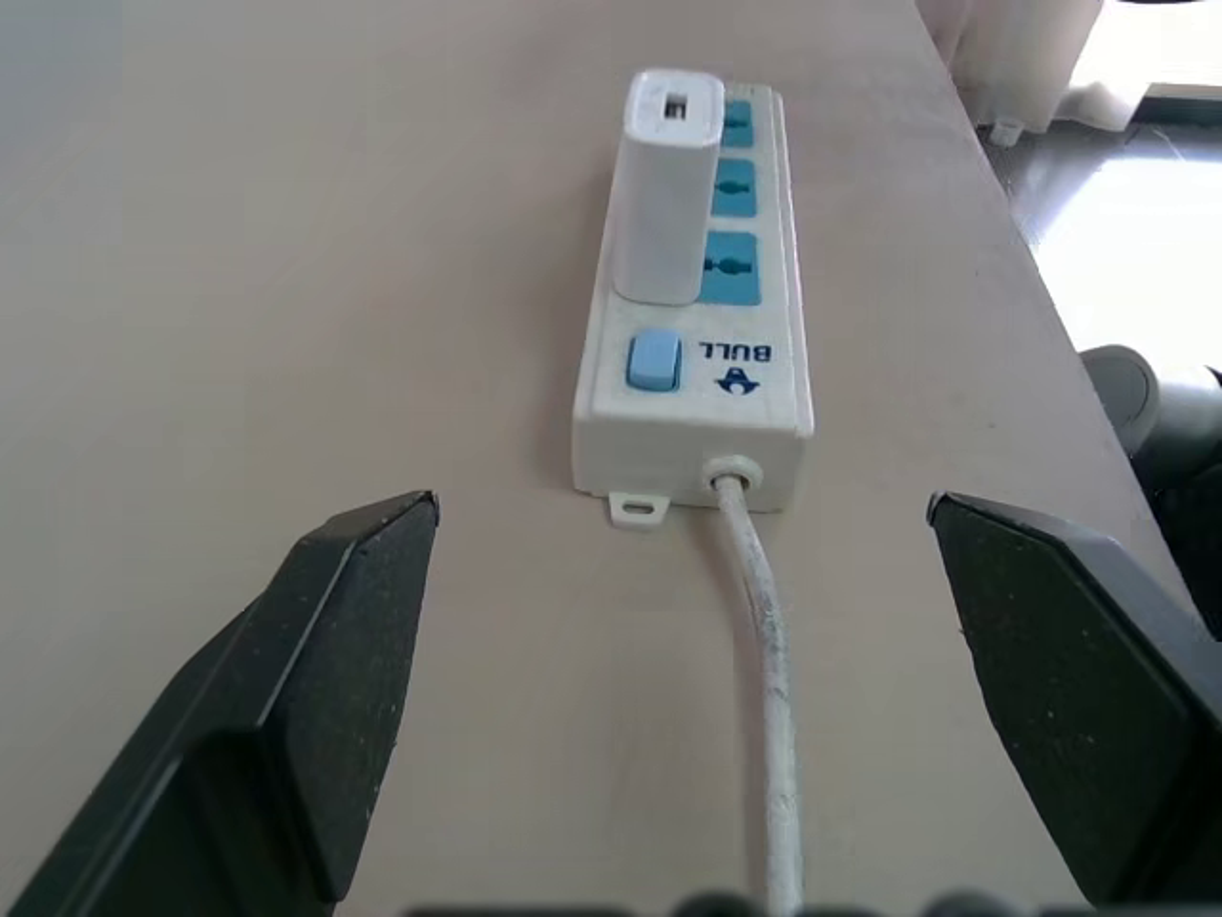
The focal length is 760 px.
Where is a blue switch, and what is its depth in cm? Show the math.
Pixel: (655, 352)
Endpoints: (629, 360), (680, 360)
Span in pixels = 680 - 629 = 51 px
True span ≈ 1.3 cm
Distance from the camera = focal length * true span / span in pixels = 760 * 1.3 / 51 = 19.4 cm
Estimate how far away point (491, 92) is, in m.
0.339
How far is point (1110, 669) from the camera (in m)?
0.067
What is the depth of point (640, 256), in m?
0.189
